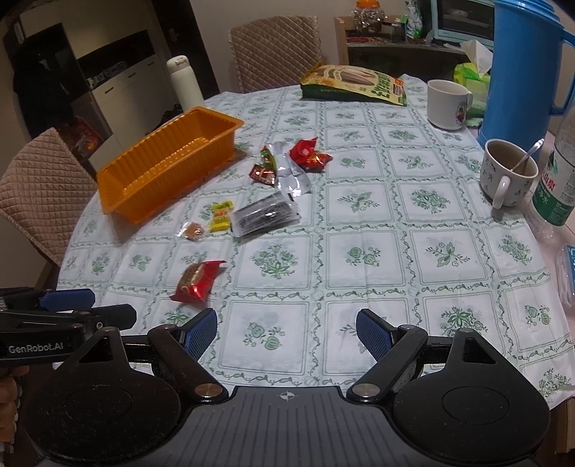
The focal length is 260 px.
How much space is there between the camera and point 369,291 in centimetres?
25.9

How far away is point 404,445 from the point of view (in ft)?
0.12

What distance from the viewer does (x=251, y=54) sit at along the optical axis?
103.6cm

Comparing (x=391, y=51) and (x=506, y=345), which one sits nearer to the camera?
(x=506, y=345)

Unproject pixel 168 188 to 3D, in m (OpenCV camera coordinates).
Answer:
(-0.196, -0.099, 0.406)

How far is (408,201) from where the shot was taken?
0.32 m

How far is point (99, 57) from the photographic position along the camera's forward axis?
1556mm

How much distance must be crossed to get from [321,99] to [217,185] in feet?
1.14

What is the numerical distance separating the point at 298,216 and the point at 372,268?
0.11 metres

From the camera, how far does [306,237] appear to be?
1.044ft

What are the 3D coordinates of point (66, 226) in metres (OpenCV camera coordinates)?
(-0.905, -0.090, 0.828)

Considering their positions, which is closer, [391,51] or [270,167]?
[270,167]

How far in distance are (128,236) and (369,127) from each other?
0.47 metres

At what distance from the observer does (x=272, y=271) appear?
298mm

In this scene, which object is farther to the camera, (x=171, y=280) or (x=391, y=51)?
(x=391, y=51)

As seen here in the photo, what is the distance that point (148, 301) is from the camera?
0.30m

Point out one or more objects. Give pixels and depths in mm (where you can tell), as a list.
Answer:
- blue thermos (521,72)
- spoon (529,153)
- white mug (447,104): 368 mm
- water bottle (557,179)

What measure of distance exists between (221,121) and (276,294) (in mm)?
347
